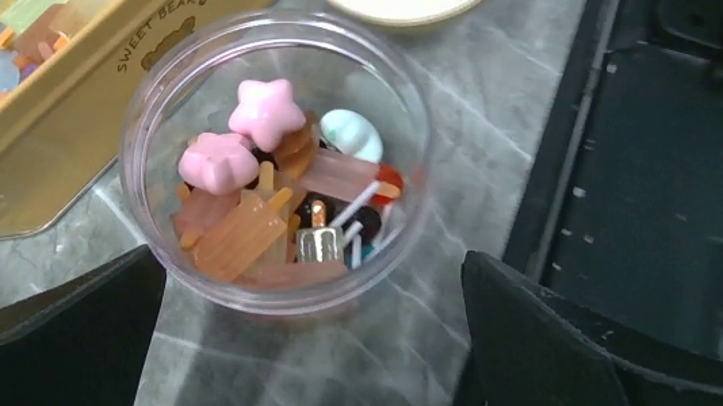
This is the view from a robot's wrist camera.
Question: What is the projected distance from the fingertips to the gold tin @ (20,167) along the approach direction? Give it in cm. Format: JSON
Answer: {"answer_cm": 2.9}

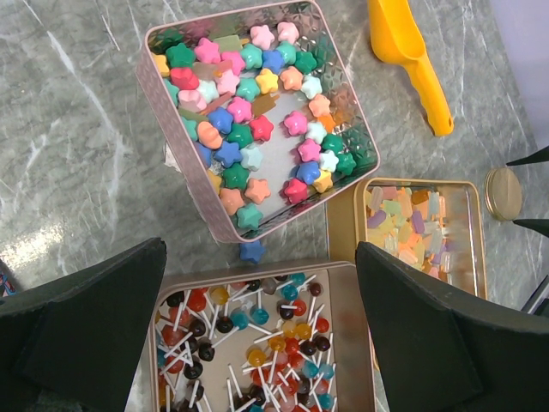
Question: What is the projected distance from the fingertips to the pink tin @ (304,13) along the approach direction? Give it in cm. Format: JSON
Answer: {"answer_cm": 26.8}

